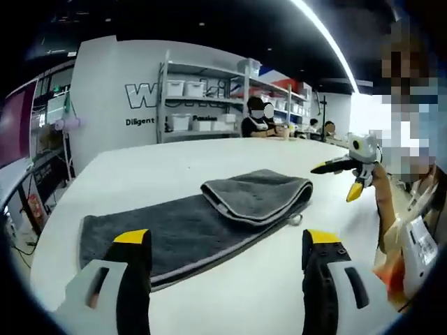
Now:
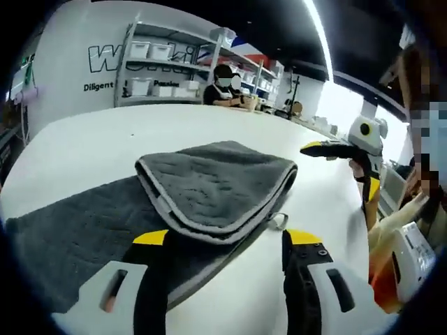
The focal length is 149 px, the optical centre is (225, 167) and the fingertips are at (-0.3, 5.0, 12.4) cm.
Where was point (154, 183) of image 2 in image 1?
[217, 196]
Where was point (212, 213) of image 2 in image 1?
[251, 211]
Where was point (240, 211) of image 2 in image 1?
[268, 210]
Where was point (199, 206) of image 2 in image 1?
[244, 207]
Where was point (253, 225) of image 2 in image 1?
[276, 217]
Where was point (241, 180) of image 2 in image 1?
[270, 194]
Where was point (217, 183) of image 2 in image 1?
[255, 196]
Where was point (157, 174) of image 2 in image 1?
[217, 191]
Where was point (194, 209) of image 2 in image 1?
[241, 208]
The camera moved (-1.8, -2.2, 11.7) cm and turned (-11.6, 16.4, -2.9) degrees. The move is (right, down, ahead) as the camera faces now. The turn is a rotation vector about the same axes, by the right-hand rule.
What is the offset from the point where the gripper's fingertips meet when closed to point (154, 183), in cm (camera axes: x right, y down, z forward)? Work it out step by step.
Match in image 1: (217, 196)
Lens distortion: too large to triangulate
Estimated depth ≈ 14.8 cm
Right of the camera ≈ -7.7 cm
Down from the camera ≈ 1.8 cm
From the fingertips = (right, down, depth) - fingertips = (-7.7, 1.8, 14.8) - (-0.3, 5.0, 12.4) = (-7.4, -3.2, 2.4) cm
Between the fingers? no
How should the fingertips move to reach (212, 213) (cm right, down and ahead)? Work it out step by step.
Match in image 1: (251, 211)
Lens distortion: small
With the camera's turn undone = (251, 211) rotated by (11.6, -16.4, 2.9) degrees = (206, 179)
Disparity in y = 179 - 213 = -34 px
Pixels from centre = 179 - 167 = 12 px
Depth = (focal length · move down - pixels from centre · move ahead) / disparity = (149 · (-2.2) - 12 · 11.7) / (-34) = (-327.8 - 140.4) / (-34) = -468.2 / (-34) = 13.8 cm
Right of the camera ≈ -1.3 cm
Down from the camera ≈ 4.4 cm
From the fingertips = (right, down, depth) - fingertips = (-1.3, 4.4, 13.8) - (-0.3, 5.0, 12.4) = (-1.0, -0.6, 1.4) cm
Between the fingers? maybe
